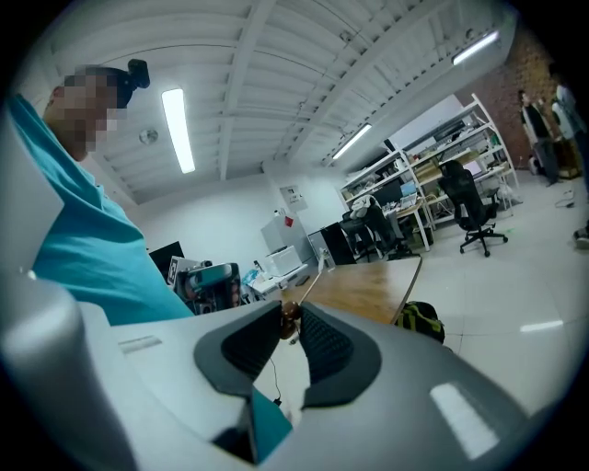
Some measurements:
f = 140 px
The camera sees the point at (x=349, y=325) at a depth of 0.065 m.
The z-distance from the camera to the spoon @ (x=290, y=315) is 0.097 m.
The depth of the point at (x=231, y=340) is 0.053 m.
Looking through the camera, the point at (x=324, y=351) is about 0.070 m away.
From the viewpoint of this photo, the point at (x=236, y=326) is 0.061 m away.
The image puts the point at (x=329, y=322) at a depth of 0.070 m.
The distance from the camera to the point at (x=313, y=337) comes out to 0.083 m.
Along the camera's viewing axis, the point at (x=355, y=324) is 0.065 m out.
